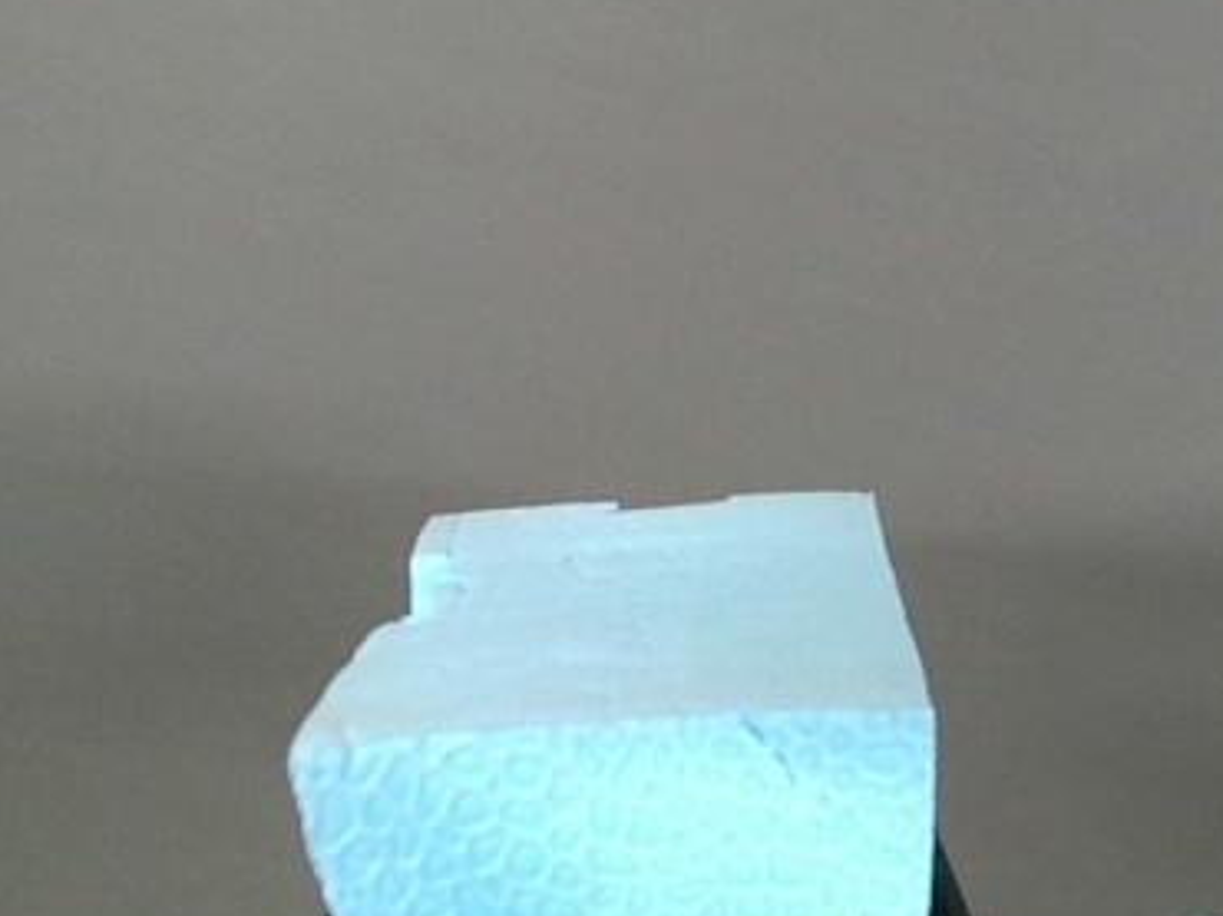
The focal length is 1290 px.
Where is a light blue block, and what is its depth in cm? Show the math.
Location: (616, 795)
Opposite edges: (322, 876), (930, 853)
Size in the image = √((930 − 322)² + (876 − 853)²) = 608 px
Real size ≈ 5.7 cm
Distance from the camera = focal length × real size / size in the image = 1290 × 5.7 / 608 = 12.1 cm
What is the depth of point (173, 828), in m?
0.39
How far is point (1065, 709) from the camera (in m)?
0.36
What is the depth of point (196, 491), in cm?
36.7
